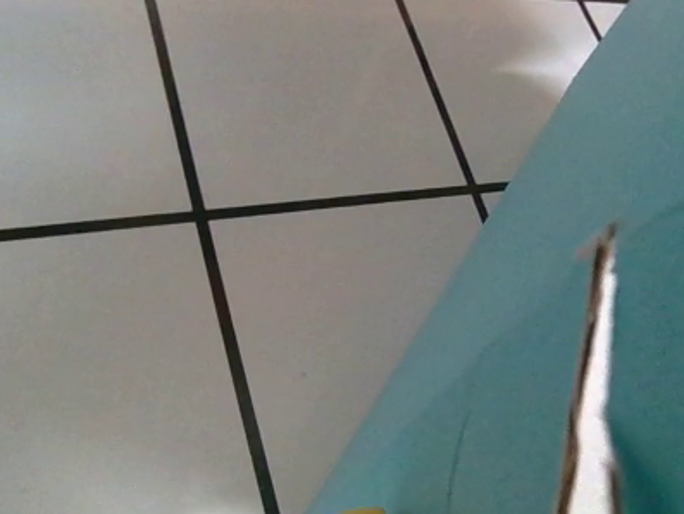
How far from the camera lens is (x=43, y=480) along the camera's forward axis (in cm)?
17.1

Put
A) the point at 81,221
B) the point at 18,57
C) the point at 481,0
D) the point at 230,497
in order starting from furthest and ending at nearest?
the point at 481,0 > the point at 18,57 > the point at 81,221 > the point at 230,497

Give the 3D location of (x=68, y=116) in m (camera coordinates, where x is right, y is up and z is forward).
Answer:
(-0.084, 0.043, 0.221)

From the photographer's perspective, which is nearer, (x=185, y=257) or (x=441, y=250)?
(x=185, y=257)

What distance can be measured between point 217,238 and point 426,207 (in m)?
0.07

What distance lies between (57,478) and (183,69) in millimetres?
138

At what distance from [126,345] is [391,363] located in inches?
3.03

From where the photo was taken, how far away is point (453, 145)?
260 mm

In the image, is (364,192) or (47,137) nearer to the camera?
(47,137)

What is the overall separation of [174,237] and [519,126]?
145mm

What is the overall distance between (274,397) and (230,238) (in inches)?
2.05

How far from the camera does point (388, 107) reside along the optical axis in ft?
0.85

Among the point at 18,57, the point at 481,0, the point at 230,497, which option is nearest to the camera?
the point at 230,497

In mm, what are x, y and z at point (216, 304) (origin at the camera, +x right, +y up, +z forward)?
(-37, -14, 204)

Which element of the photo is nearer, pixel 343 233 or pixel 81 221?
pixel 81 221

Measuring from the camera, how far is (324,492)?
7.23 inches

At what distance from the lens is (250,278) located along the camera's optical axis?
211 mm

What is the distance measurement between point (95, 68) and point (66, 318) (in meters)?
0.09

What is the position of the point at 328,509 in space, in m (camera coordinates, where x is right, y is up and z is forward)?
(-0.004, -0.066, 0.176)

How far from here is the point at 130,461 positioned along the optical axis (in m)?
0.18

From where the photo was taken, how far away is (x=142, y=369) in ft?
0.62

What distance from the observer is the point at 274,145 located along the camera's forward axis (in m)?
0.24

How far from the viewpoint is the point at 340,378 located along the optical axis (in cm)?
20.3
